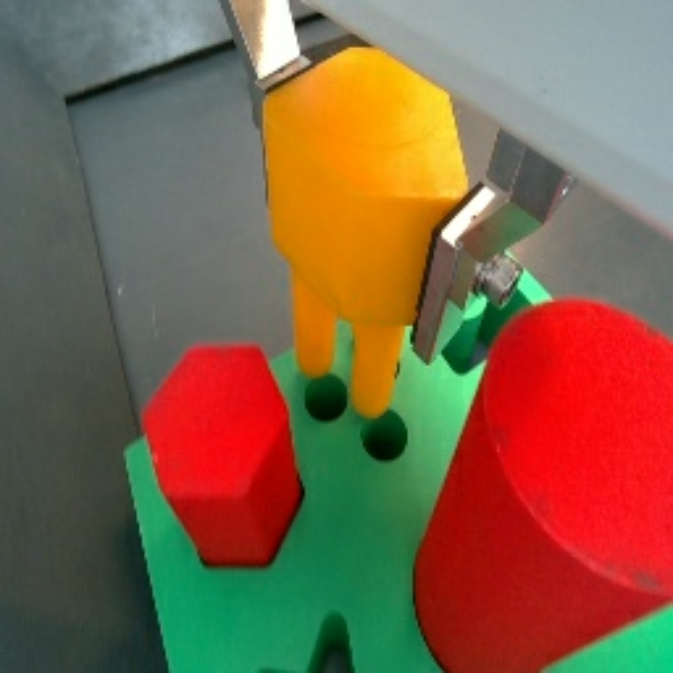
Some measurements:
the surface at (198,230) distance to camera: 342 millimeters
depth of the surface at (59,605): 164 millimeters
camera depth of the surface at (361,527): 174 millimeters
